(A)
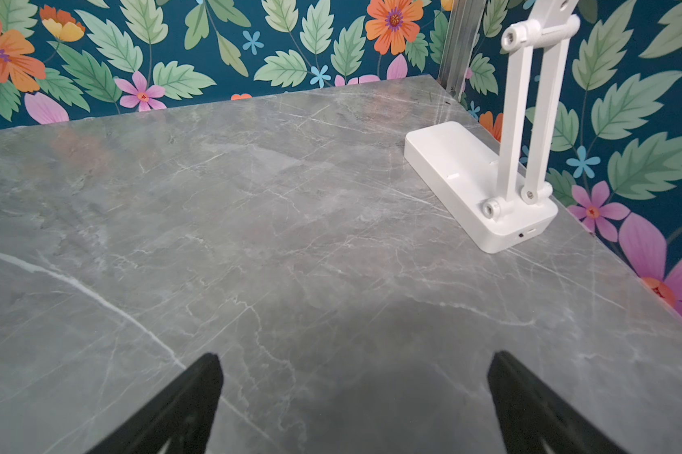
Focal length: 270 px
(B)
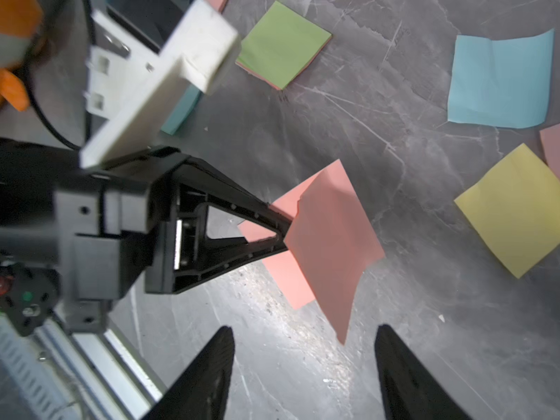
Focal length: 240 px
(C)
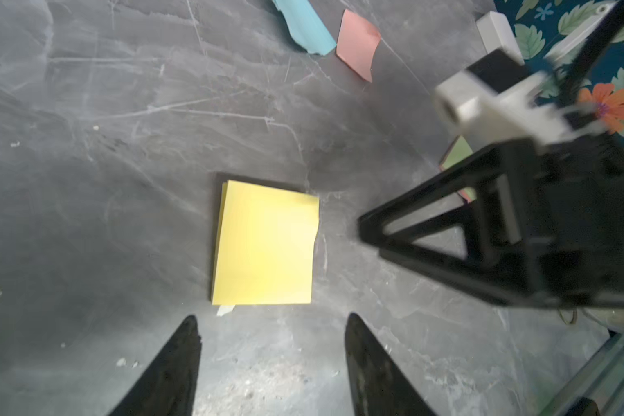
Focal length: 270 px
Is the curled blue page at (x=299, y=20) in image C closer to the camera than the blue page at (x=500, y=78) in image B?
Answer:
Nope
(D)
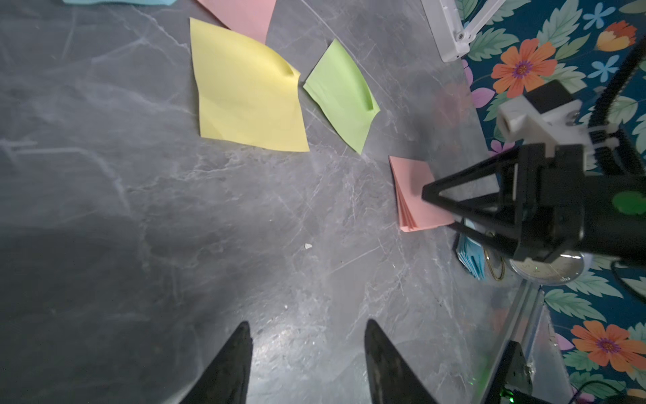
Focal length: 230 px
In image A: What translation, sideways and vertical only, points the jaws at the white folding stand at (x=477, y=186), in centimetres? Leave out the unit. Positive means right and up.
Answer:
11, 0
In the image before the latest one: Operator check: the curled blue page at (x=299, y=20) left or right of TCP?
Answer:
right
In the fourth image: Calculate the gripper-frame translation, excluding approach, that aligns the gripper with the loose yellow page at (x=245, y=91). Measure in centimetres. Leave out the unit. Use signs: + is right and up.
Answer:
-4, 8
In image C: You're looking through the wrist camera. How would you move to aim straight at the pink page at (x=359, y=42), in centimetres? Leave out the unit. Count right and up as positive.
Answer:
10, 7
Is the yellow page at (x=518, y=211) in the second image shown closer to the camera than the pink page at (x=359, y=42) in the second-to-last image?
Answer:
Yep
